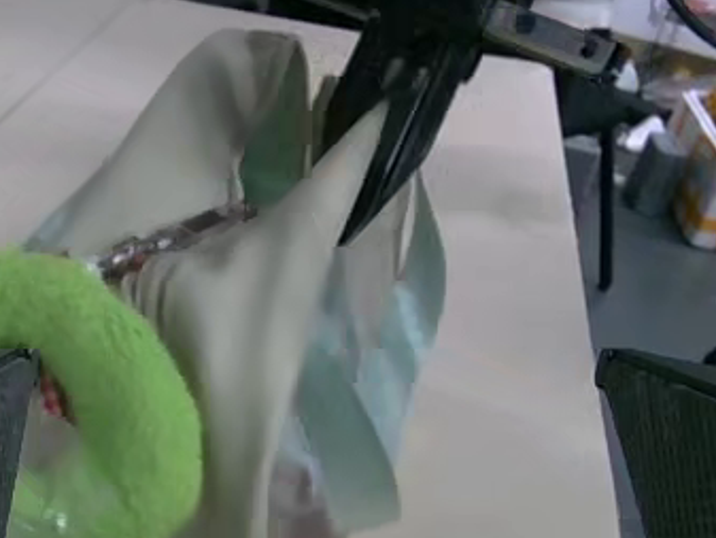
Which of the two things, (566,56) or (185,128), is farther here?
(566,56)

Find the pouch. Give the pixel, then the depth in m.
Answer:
(245, 507), 0.164 m

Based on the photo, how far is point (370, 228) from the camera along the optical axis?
0.276 m

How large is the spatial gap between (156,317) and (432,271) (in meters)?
0.160

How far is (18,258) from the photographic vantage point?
15.1cm

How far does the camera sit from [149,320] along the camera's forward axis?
166mm

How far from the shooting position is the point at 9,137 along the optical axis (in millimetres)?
513

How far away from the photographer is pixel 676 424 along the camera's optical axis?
0.089m

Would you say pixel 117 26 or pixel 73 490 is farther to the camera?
pixel 117 26

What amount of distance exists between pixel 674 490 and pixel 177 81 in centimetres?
19.1

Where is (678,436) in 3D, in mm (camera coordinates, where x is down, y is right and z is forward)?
(17, 32, 89)

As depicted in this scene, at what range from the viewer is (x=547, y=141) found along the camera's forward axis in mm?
662

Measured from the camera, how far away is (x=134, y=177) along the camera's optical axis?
0.213m

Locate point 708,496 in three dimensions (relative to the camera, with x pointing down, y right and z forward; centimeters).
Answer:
(2.2, 3.4, 8.5)

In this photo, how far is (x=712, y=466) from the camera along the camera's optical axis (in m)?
0.084

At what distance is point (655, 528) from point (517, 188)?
0.505 metres

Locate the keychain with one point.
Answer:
(45, 430)

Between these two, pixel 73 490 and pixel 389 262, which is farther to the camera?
pixel 389 262

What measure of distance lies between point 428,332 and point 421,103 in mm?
83
